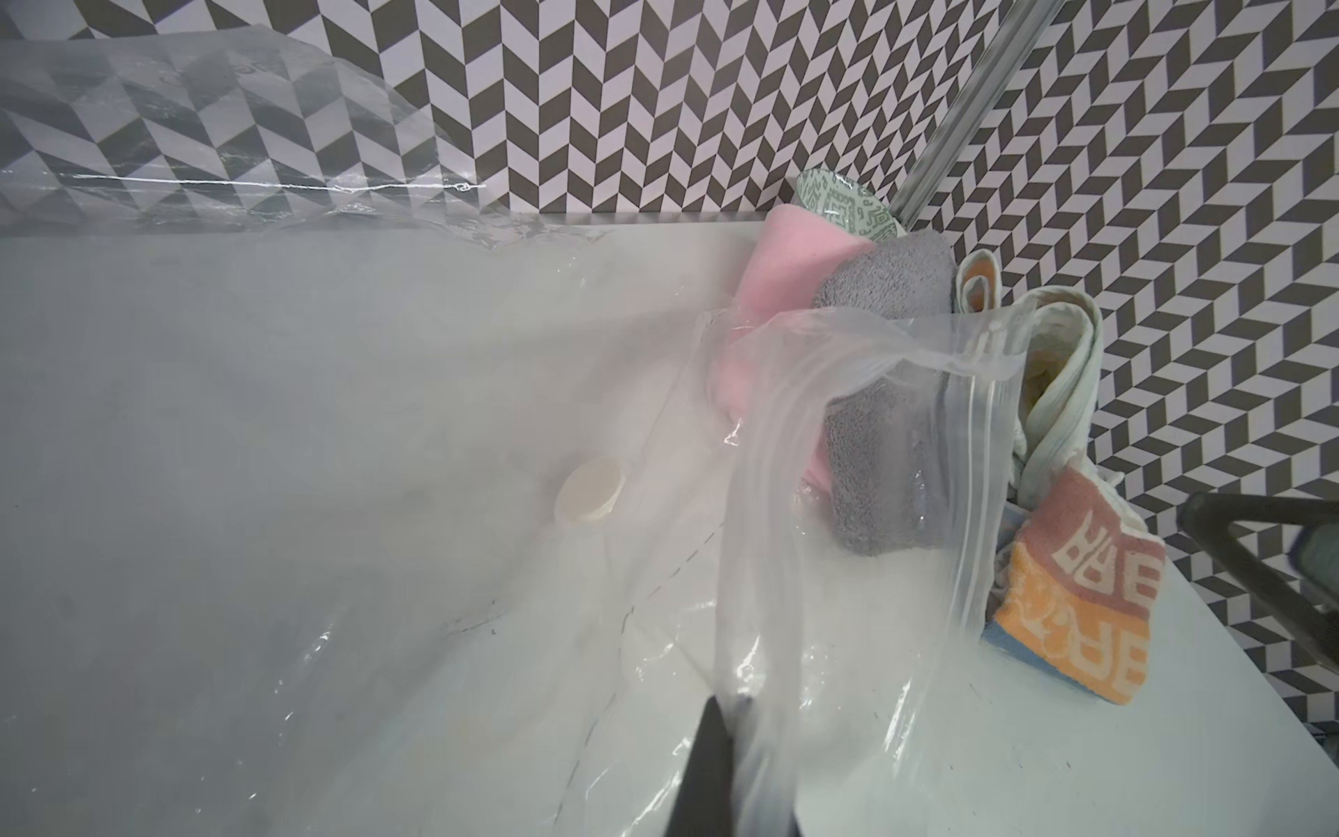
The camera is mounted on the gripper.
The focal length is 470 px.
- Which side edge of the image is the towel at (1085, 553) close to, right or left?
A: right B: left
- A
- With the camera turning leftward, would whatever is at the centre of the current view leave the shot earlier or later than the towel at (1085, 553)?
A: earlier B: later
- B
